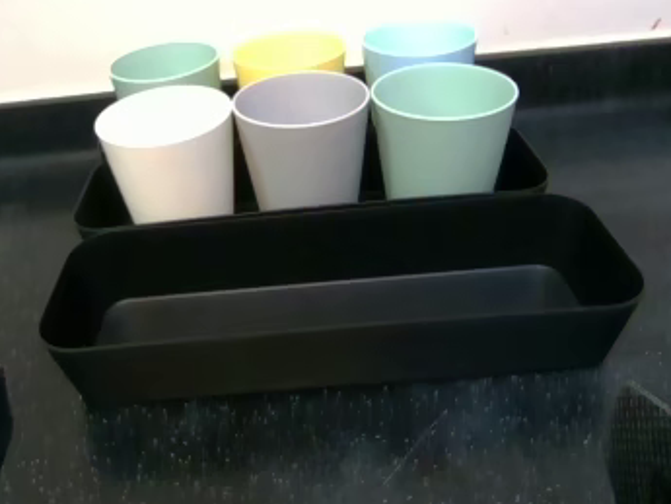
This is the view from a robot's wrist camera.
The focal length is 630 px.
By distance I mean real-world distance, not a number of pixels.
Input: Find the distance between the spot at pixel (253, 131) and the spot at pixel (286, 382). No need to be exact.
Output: 13 cm
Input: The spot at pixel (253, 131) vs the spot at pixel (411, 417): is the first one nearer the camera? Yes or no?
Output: no
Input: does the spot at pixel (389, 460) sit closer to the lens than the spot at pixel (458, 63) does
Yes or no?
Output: yes
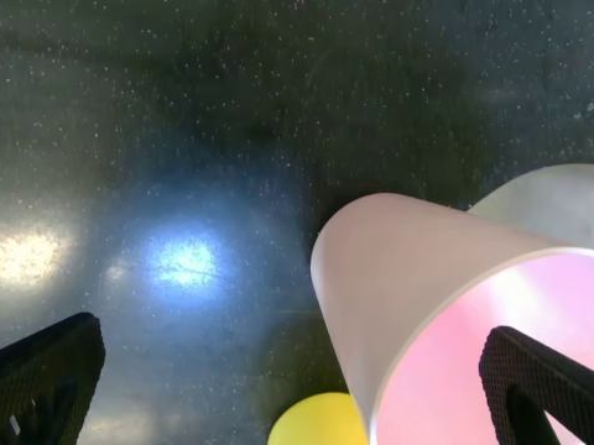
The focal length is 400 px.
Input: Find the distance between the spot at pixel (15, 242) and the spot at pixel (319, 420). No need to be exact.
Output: 15 cm
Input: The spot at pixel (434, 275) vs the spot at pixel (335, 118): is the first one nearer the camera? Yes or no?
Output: yes
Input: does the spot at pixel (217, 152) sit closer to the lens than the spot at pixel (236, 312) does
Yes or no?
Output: yes
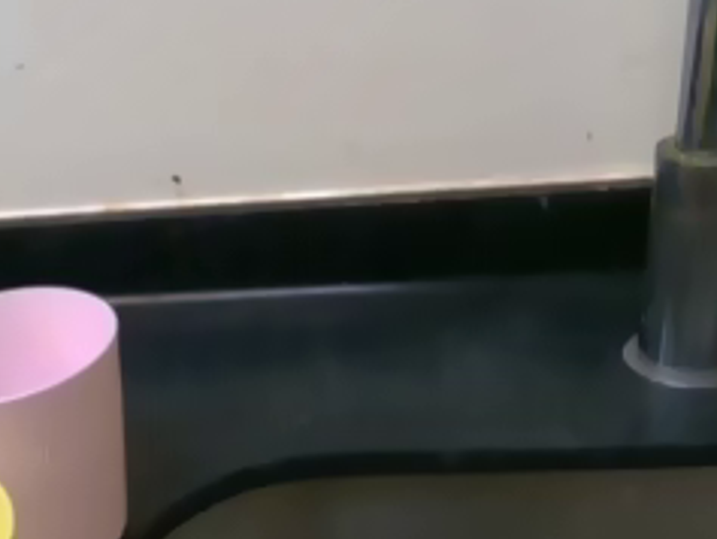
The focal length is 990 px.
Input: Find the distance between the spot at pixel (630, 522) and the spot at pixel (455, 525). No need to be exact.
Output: 7 cm
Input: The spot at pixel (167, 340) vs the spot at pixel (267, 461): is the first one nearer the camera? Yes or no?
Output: no
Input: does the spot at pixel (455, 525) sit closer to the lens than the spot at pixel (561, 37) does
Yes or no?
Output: yes
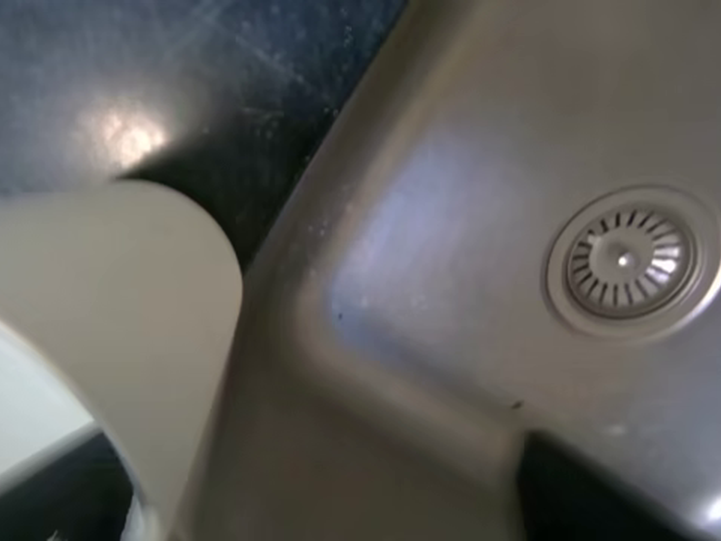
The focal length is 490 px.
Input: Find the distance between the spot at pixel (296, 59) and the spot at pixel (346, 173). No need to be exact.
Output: 3 cm
